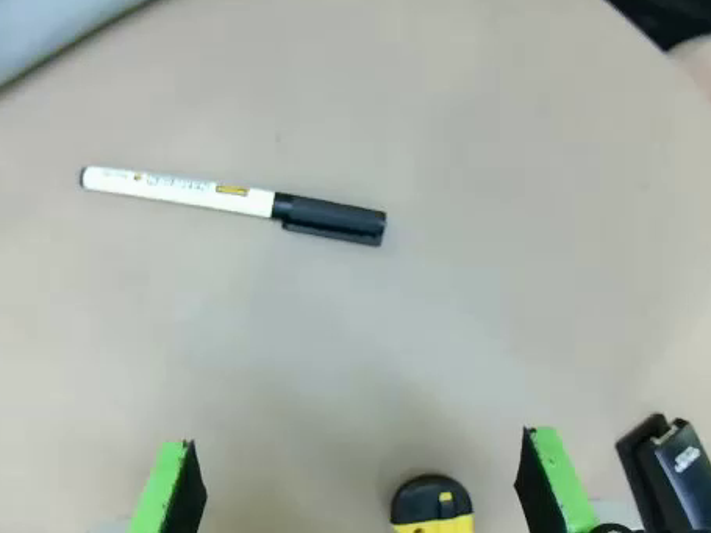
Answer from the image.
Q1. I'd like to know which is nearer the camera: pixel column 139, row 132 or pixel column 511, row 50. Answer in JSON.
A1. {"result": "pixel column 139, row 132"}

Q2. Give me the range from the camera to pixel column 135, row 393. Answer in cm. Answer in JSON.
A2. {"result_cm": 23.0}

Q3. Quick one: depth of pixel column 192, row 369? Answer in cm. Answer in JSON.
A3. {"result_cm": 23.7}

